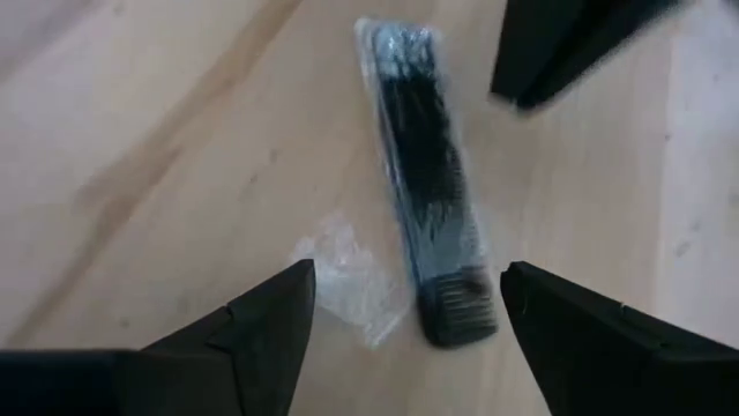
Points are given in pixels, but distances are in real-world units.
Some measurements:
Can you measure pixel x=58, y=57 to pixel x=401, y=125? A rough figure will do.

0.10 m

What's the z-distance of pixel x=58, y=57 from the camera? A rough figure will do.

0.11 m

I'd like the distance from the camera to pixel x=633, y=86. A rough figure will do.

0.19 m

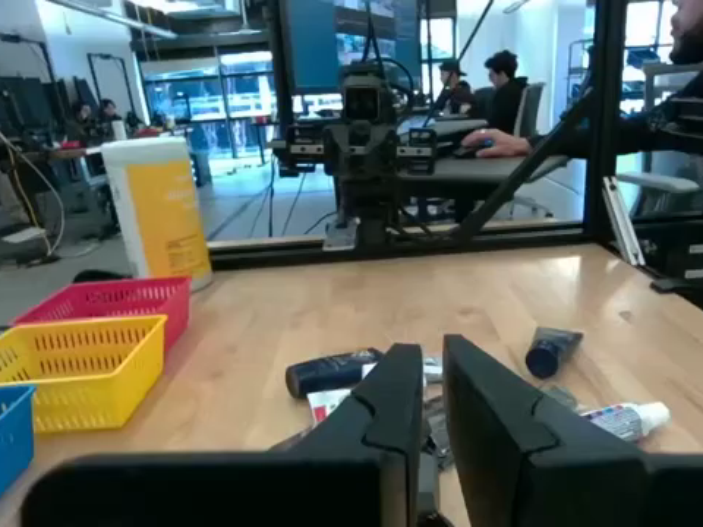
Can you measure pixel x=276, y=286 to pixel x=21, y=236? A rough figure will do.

3.63 m

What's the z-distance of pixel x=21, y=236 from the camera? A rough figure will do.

3.52 m

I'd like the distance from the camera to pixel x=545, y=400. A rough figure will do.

0.07 m

